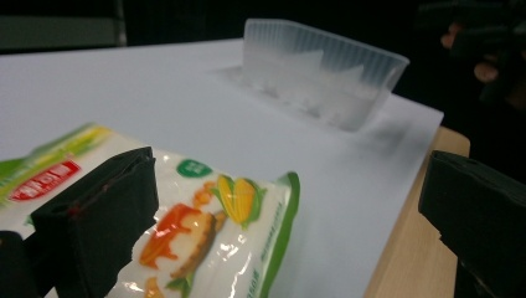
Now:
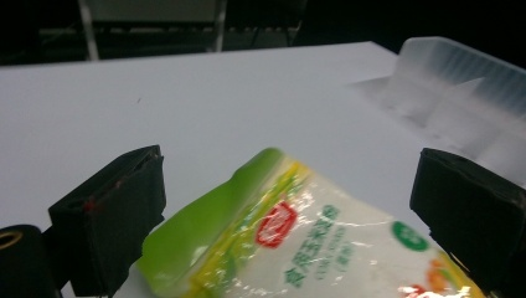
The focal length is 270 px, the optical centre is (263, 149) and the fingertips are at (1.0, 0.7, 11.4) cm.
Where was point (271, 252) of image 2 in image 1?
[23, 204]
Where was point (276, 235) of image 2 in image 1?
[40, 189]
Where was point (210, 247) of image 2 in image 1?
out of view
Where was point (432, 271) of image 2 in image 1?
[201, 190]
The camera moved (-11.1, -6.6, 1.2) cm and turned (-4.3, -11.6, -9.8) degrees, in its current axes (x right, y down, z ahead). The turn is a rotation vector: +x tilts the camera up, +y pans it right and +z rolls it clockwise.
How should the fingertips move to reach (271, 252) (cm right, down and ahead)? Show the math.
Match in image 1: (23, 204)
Lens distortion: small
Corrected for the turn = (23, 204) rotated by (4.3, 11.6, 9.8) degrees = (105, 146)
Shift in x = 105 - 271 = -166 px
Pixels from centre = 105 - 263 = -158 px
Depth = (focal length × move right - pixels from centre × move ahead) / shift = (270 × (-11.1) - (-158) × 1.2) / (-166) = (-2997 - (-189.6)) / (-166) = -2807.4 / (-166) = 16.9 cm
Right of the camera = (x - centre x) × depth / focal length = (271 - 263) × 16.9 / 270 = 0.5 cm
Down from the camera = (y - centre y) × depth / focal length = (252 - 149) × 16.9 / 270 = 6.4 cm
Offset = (right, down, depth) - fingertips = (0.5, 6.4, 16.9) - (1.0, 0.7, 11.4) = (-0.5, 5.7, 5.5) cm
Is that point where the fingertips would close? no
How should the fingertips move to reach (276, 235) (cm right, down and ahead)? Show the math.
Match in image 1: (40, 189)
Lens distortion: small
Corrected for the turn = (40, 189) rotated by (4.3, 11.6, 9.8) degrees = (119, 136)
Shift in x = 119 - 276 = -157 px
Pixels from centre = 119 - 263 = -144 px
Depth = (focal length × move right - pixels from centre × move ahead) / shift = (270 × (-11.1) - (-144) × 1.2) / (-157) = (-2997 - (-172.8)) / (-157) = -2824.2 / (-157) = 18.0 cm
Right of the camera = (x - centre x) × depth / focal length = (276 - 263) × 18.0 / 270 = 0.9 cm
Down from the camera = (y - centre y) × depth / focal length = (235 - 149) × 18.0 / 270 = 5.7 cm
Offset = (right, down, depth) - fingertips = (0.9, 5.7, 18.0) - (1.0, 0.7, 11.4) = (-0.1, 5.0, 6.6) cm
Is that point where the fingertips would close? no
